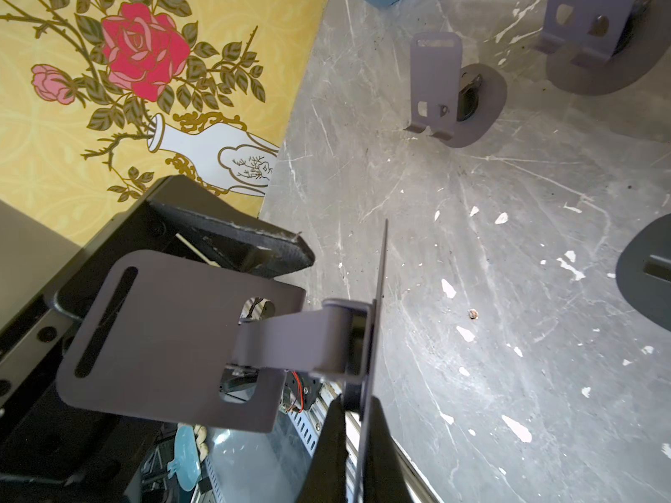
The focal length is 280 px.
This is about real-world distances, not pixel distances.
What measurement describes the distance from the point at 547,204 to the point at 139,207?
309 millimetres

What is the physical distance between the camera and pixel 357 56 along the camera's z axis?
0.445 m

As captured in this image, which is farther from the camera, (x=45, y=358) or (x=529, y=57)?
(x=529, y=57)

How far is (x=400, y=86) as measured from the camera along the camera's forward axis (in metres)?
0.383

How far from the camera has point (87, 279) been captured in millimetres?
100

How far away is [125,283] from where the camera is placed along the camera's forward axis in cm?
10.4

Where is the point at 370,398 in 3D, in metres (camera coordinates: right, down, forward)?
(0.010, 0.039, 0.079)

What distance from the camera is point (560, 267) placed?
0.244 meters

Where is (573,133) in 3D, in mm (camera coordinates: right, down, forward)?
(214, -99, 244)

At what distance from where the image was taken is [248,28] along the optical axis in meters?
0.535

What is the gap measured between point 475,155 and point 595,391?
0.753 ft

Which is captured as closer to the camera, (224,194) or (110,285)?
(110,285)

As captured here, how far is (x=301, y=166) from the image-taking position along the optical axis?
0.533 metres

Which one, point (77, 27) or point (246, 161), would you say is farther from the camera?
point (246, 161)

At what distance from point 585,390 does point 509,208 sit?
16.1cm

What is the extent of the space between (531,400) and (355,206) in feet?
0.988

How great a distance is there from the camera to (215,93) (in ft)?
1.835

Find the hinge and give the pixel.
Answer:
(339, 339)
